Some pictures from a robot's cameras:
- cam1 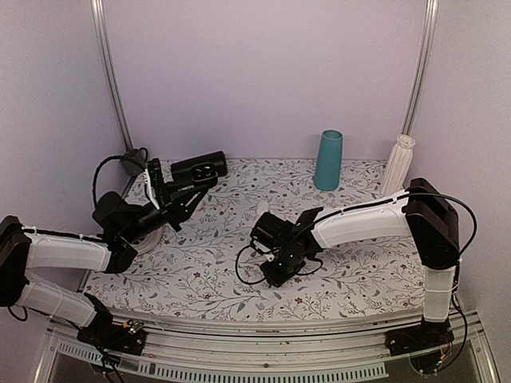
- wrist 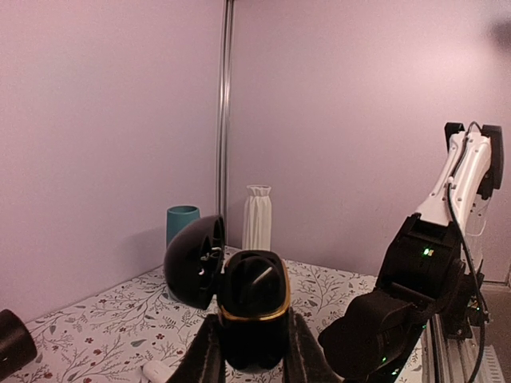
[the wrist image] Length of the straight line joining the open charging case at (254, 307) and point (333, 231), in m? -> 0.796 metres.
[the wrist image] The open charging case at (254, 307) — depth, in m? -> 0.069 metres.
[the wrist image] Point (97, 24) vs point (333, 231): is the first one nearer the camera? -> Yep.
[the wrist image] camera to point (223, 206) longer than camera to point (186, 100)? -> Yep.
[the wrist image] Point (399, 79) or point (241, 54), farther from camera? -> Point (241, 54).
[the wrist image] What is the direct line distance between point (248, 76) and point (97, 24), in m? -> 0.536 metres.
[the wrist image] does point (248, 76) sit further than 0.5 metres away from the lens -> Yep.
